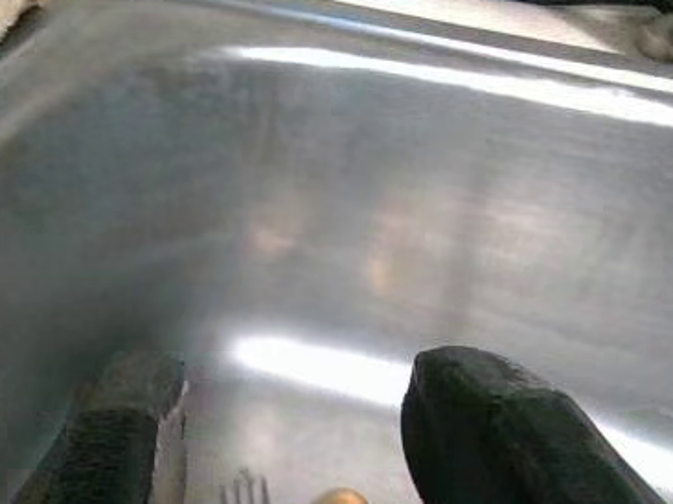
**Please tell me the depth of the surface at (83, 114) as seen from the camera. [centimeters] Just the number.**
26.0

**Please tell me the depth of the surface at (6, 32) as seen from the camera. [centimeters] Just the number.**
26.2

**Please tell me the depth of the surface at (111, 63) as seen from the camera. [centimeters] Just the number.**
27.1

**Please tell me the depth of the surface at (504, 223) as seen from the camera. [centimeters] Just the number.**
32.3

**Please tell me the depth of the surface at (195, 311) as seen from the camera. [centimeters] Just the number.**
34.4

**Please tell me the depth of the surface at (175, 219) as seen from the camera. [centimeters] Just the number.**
30.9

